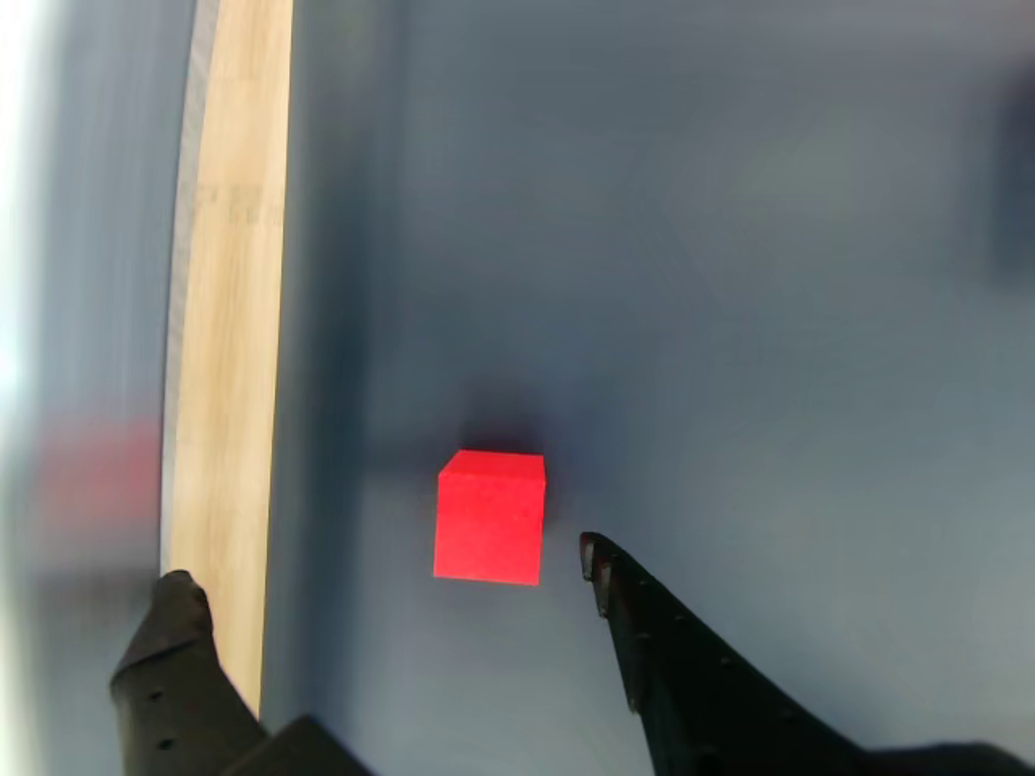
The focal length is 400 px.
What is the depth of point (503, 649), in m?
0.162
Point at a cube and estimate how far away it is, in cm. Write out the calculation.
Position in the image: (490, 514)
Edge pixels: (437, 512), (542, 520)
Span in pixels = √((542 - 437)² + (520 - 512)²) = 105 px
Physical span ≈ 3.2 cm
Depth = focal length × physical span / span in pixels = 400 × 3.2 / 105 = 12.2 cm
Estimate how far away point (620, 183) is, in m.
0.149
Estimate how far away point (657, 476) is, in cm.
15.7
